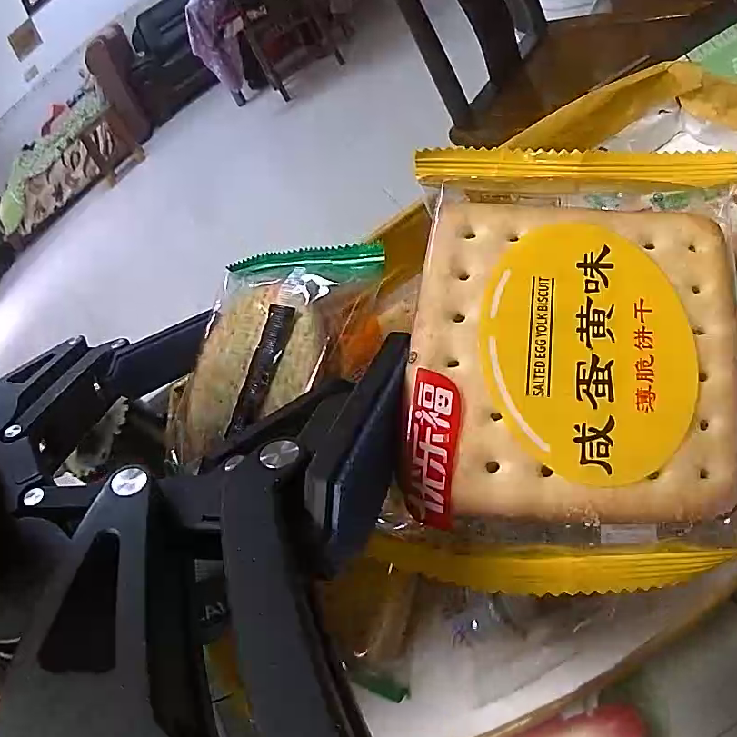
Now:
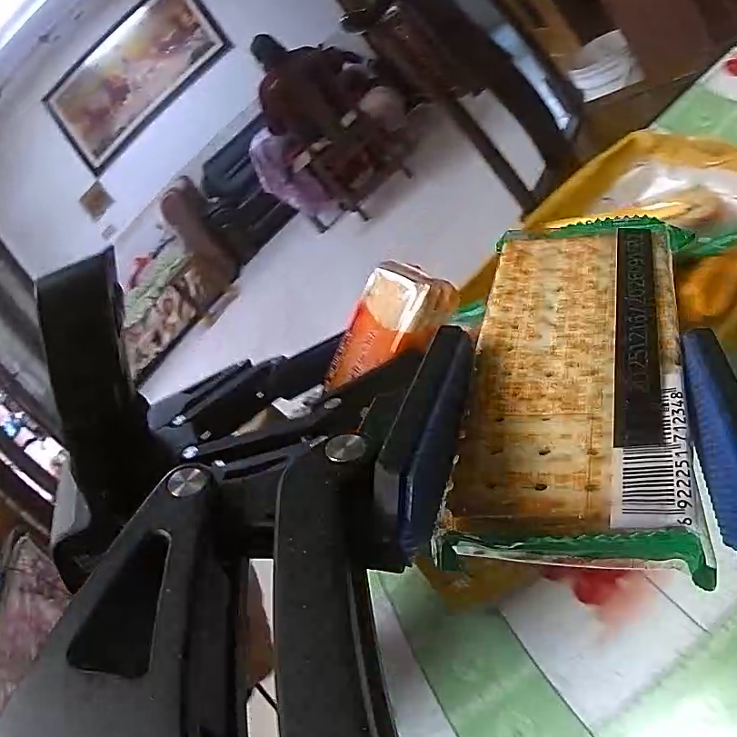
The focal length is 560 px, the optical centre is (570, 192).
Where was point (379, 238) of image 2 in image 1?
[298, 122]
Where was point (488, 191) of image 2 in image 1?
[422, 93]
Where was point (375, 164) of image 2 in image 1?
[309, 44]
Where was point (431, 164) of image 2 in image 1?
[366, 54]
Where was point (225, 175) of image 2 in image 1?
[158, 30]
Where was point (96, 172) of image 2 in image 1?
[30, 9]
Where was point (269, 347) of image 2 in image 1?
[164, 220]
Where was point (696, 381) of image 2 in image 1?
on the gripper
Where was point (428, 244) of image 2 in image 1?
[345, 138]
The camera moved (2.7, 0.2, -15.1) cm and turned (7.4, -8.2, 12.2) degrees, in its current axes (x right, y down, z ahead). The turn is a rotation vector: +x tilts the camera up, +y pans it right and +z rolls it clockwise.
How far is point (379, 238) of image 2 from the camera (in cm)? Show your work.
Same point in image 1: (298, 122)
Lens distortion: too large to triangulate
Depth by eye ≈ 274.5 cm
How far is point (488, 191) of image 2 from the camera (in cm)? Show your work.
Same point in image 1: (422, 93)
Lens distortion: small
With the camera's turn undone = (422, 93) rotated by (-7.4, 8.2, -12.2) degrees = (497, 191)
Disparity in x = 497 - 488 = 9 px, too small to triangulate
Depth by eye ≈ 246.1 cm
